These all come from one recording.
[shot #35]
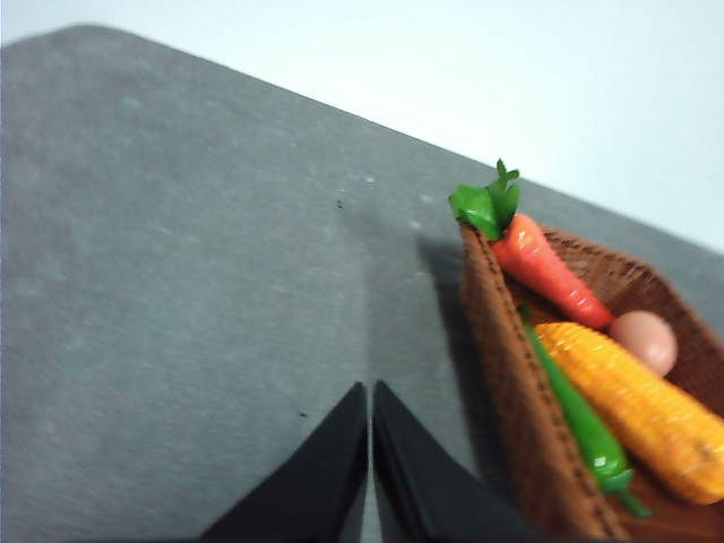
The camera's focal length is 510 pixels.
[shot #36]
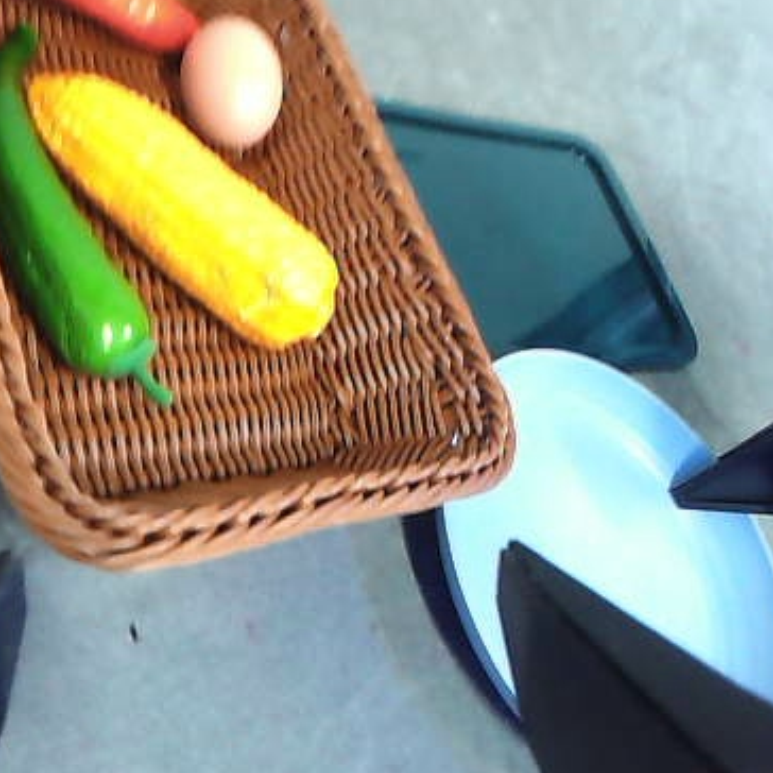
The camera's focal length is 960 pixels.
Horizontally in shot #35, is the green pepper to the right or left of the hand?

Right.

